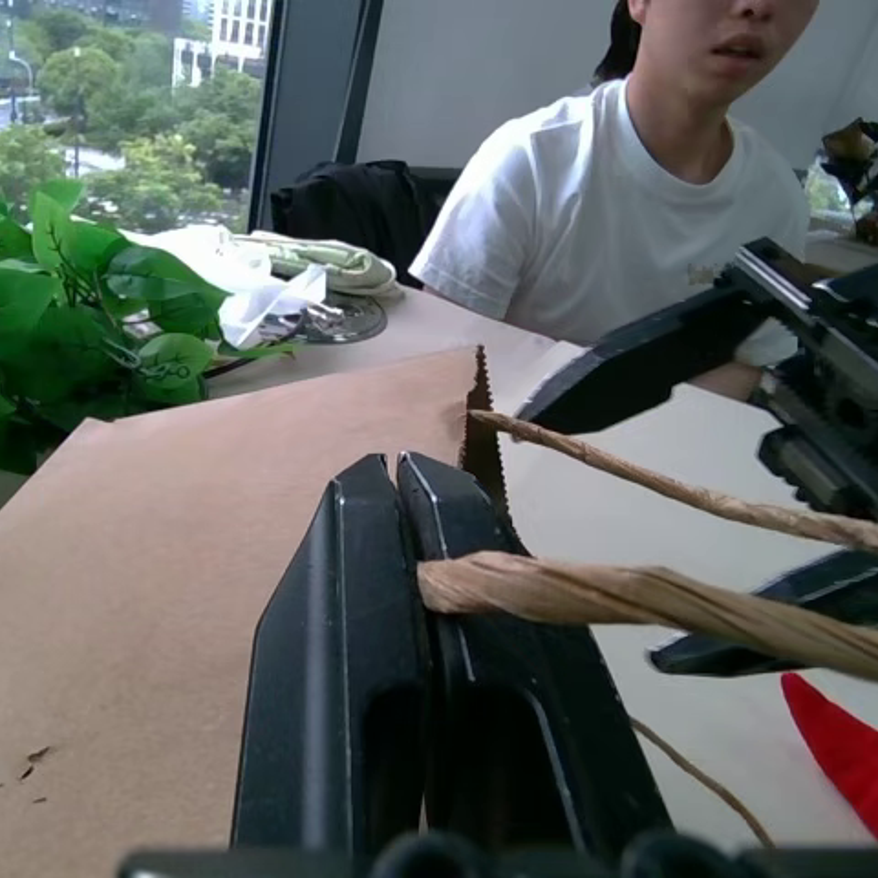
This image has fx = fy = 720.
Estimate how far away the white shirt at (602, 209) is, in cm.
83.7
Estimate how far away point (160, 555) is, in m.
0.167
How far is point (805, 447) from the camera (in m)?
0.172
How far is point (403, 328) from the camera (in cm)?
70.7
